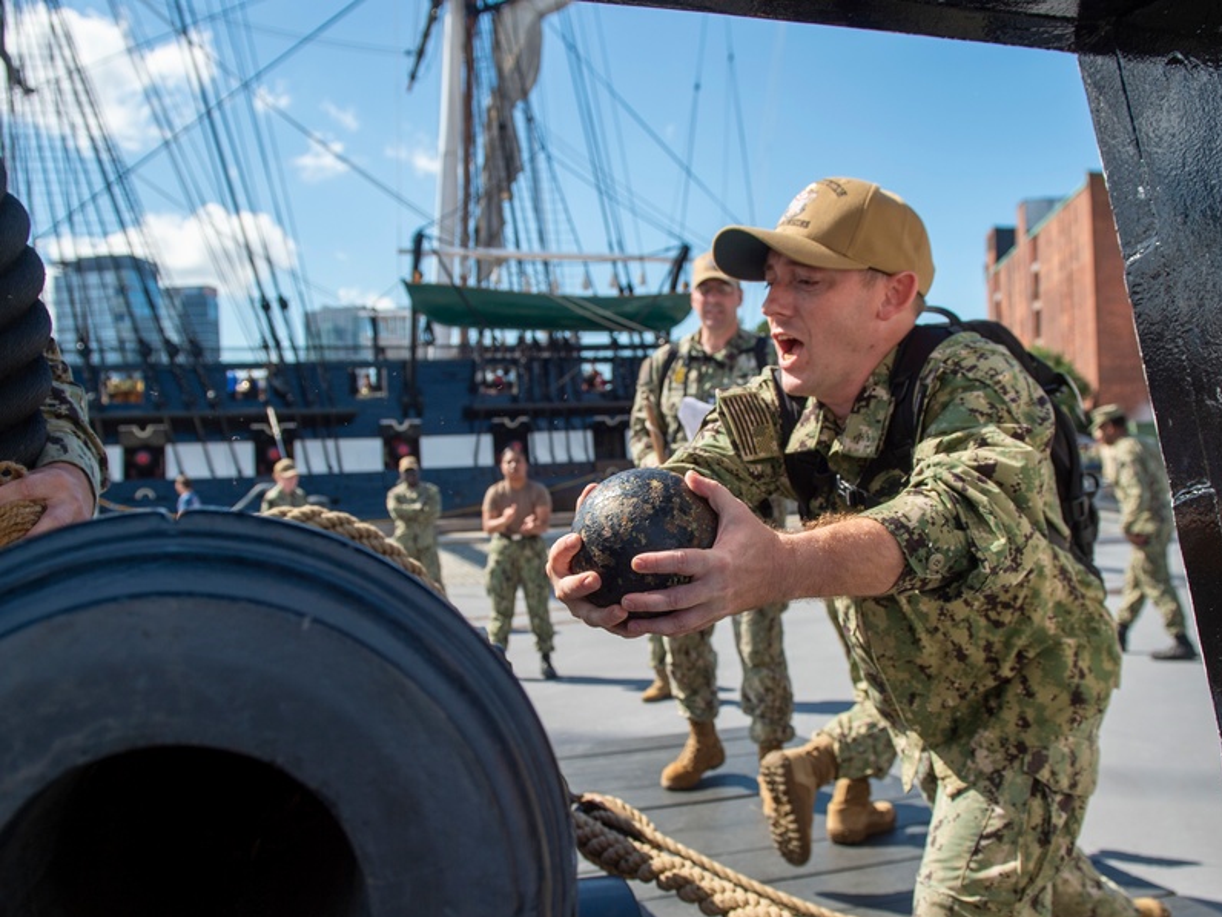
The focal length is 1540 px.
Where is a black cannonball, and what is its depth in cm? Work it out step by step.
Pixel: (637, 529)
Edge pixels: (571, 570), (693, 492)
Span in pixels = √((693 − 571)² + (570 − 492)²) = 145 px
Real span ≈ 13.3 cm
Depth = focal length × real span ÷ span in pixels = 1540 × 13.3 ÷ 145 = 141.3 cm
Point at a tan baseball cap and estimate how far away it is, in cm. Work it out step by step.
Pixel: (835, 234)
Edge pixels: (714, 240), (926, 231)
Span in pixels = √((926 − 714)² + (240 − 231)²) = 212 px
Real span ≈ 26.2 cm
Depth = focal length × real span ÷ span in pixels = 1540 × 26.2 ÷ 212 = 190.3 cm
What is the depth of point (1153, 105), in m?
1.46
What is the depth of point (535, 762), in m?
1.02
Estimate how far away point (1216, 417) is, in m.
1.45
